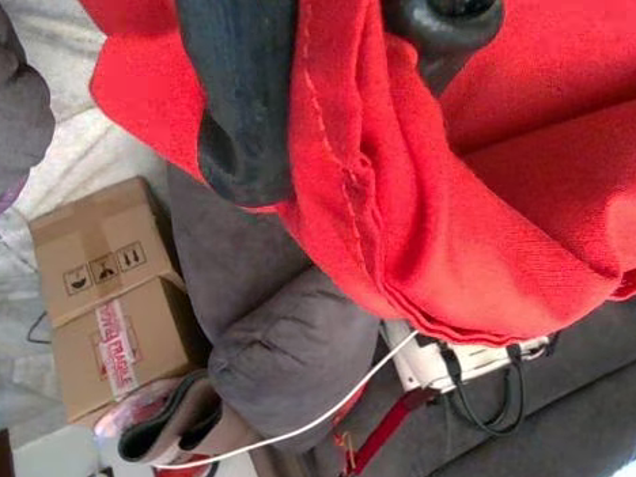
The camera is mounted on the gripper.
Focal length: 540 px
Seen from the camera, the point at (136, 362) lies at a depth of 921mm.
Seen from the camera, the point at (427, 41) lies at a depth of 61mm.
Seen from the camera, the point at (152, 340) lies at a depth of 932mm.
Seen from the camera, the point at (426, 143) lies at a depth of 63mm.
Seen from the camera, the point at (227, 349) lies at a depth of 710mm.
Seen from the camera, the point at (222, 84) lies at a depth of 60mm.
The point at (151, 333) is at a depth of 936mm.
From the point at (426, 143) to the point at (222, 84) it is 25mm.
